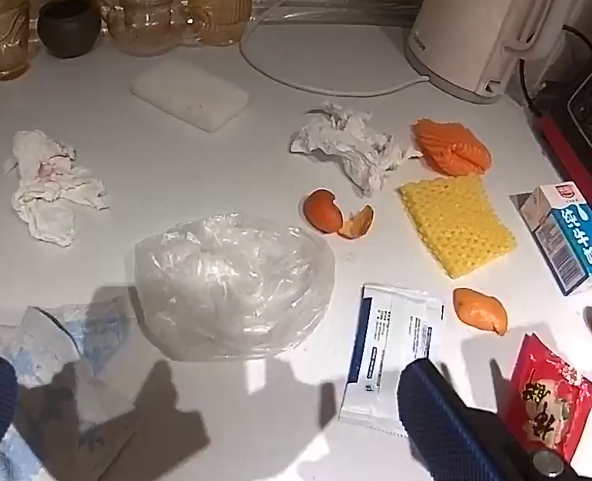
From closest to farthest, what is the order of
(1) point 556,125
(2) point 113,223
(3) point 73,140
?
(2) point 113,223
(3) point 73,140
(1) point 556,125

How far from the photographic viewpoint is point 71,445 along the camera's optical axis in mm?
234

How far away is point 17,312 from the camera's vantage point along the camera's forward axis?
0.29 m

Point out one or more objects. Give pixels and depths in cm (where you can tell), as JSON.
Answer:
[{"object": "white kitchen bench", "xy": [231, 475], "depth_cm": 26.4}, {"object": "crumpled clear plastic bag", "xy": [235, 283]}, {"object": "flattened blue-and-white plastic wrapper", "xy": [32, 429], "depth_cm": 22.9}]

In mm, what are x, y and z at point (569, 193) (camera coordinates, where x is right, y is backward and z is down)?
(289, -432, -47)

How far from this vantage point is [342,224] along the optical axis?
0.39 metres

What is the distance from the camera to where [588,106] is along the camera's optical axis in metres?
0.47

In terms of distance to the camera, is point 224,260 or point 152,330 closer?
point 152,330

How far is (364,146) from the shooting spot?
16.81 inches

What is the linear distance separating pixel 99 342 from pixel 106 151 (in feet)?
0.60

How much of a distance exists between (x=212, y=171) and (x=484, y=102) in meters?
0.38

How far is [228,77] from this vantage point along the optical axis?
0.48m

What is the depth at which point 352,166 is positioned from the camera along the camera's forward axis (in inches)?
16.42

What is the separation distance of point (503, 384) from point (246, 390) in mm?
205

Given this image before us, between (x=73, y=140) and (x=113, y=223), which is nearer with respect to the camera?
(x=113, y=223)

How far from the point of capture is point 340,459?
285 mm

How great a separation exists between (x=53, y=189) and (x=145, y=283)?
0.12 m

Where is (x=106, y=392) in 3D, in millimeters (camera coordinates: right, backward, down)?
(-120, -275, 99)
